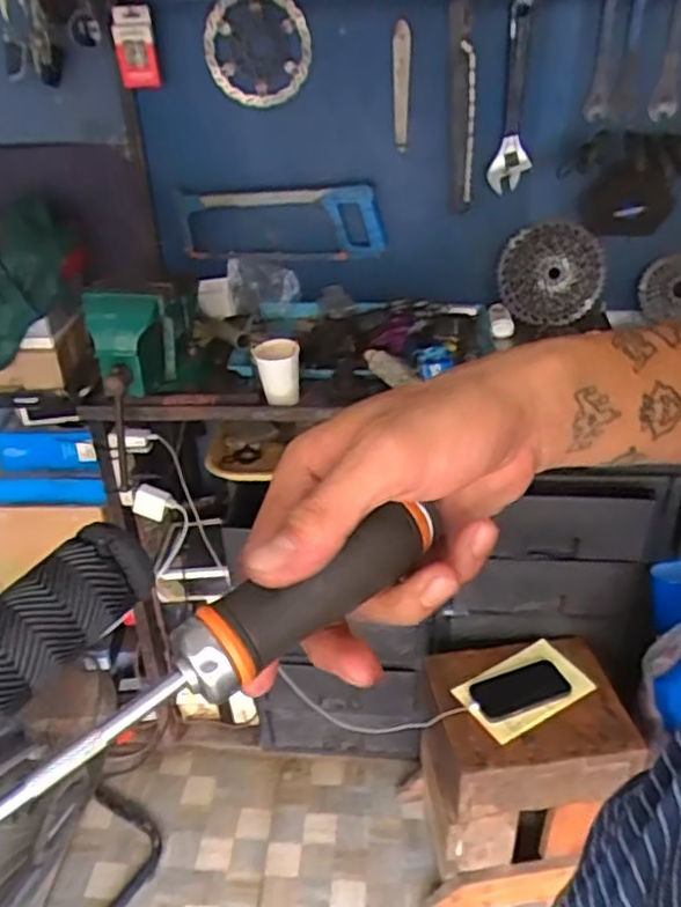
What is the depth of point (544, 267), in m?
1.331
